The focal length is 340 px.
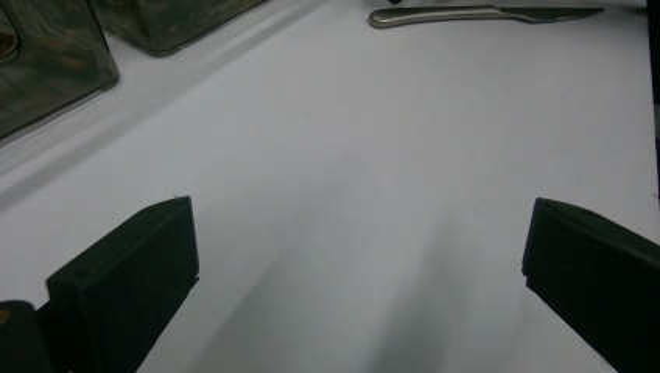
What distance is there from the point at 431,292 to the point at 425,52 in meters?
0.17

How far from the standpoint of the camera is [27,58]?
5.37 inches

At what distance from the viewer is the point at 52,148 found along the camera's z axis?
0.15 meters

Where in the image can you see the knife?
(481, 14)

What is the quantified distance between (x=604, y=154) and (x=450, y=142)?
88 mm

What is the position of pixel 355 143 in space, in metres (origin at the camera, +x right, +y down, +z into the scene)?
(0.013, -0.021, 0.167)

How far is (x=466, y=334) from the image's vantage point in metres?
0.12

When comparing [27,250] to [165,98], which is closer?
[27,250]

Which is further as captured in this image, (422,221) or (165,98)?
(165,98)

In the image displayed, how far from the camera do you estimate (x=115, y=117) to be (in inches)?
6.36

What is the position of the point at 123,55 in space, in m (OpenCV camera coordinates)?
(-0.117, -0.075, 0.191)

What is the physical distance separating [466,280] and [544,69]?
183 millimetres

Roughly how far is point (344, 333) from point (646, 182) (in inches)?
6.95

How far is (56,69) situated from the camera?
14.8 cm

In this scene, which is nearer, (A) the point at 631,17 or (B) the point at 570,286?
(B) the point at 570,286

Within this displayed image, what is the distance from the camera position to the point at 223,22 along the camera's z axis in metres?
0.22

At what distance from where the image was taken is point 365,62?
0.695 feet

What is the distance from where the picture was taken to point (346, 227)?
0.447 feet
